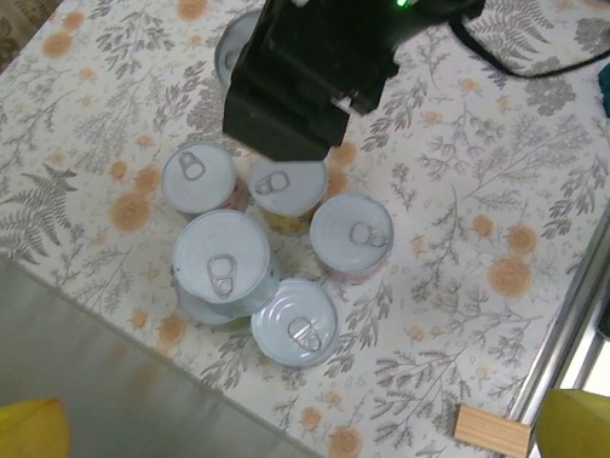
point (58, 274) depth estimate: 50 cm
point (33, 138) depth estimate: 56 cm
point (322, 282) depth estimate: 47 cm
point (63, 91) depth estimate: 58 cm
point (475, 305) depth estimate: 45 cm
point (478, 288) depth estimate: 46 cm
